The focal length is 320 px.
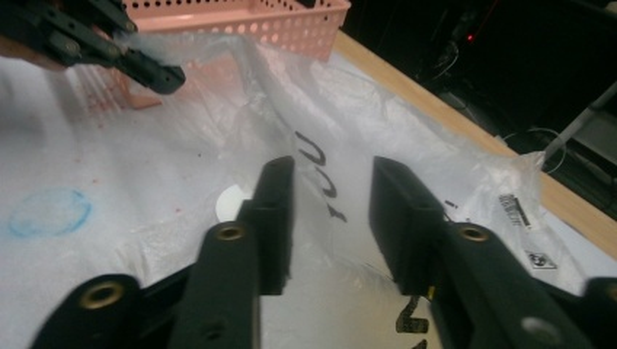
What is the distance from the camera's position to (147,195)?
0.25m

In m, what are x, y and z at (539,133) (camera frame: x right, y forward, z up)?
(1.065, 1.439, 0.194)

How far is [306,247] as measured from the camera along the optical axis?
0.793ft

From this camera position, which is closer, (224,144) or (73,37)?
(73,37)

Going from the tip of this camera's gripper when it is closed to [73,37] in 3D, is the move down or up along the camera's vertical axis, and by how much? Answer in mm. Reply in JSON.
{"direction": "up", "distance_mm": 94}

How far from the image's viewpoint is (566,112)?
131.9 cm

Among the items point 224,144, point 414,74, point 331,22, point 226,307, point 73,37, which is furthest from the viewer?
point 414,74

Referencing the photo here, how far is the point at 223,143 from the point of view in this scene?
0.996ft

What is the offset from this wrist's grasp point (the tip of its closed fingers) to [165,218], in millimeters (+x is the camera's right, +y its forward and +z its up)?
(-116, 125, -25)

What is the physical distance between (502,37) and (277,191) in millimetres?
1922

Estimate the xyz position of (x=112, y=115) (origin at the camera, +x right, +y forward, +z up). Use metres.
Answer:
(-0.188, 0.303, 0.058)

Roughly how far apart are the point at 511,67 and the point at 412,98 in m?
1.44

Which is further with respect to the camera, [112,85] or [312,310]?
[112,85]

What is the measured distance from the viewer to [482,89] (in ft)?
5.68

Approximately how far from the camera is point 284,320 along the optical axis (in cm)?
20.4

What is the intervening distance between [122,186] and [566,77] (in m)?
1.67

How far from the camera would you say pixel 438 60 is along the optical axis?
174.1 cm

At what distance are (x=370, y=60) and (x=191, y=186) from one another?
1.253 feet

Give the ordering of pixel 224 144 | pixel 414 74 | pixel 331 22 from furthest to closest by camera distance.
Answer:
pixel 414 74, pixel 331 22, pixel 224 144

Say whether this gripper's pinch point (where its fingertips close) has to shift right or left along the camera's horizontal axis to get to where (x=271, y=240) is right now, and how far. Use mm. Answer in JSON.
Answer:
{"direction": "left", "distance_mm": 18}

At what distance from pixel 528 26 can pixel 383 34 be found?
0.69m

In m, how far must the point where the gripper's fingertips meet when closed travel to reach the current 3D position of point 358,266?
0.14

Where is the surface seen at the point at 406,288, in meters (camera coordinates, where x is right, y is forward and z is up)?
(0.026, 0.083, -0.030)

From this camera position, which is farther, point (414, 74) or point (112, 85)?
point (414, 74)

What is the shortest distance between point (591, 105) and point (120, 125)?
1.60m

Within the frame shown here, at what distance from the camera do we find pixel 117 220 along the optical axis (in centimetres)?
23.0

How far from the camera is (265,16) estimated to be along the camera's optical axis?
32.6cm
